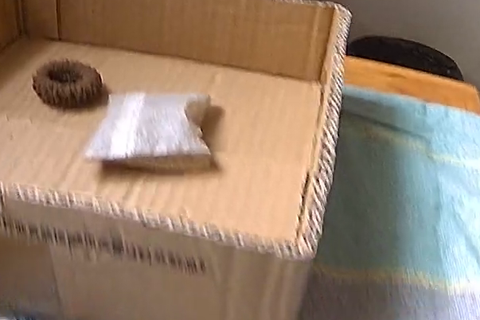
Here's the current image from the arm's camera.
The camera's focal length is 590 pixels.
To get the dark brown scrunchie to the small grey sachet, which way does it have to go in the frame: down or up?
down

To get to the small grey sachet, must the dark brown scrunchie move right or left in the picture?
right

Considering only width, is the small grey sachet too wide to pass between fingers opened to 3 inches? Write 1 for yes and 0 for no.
0

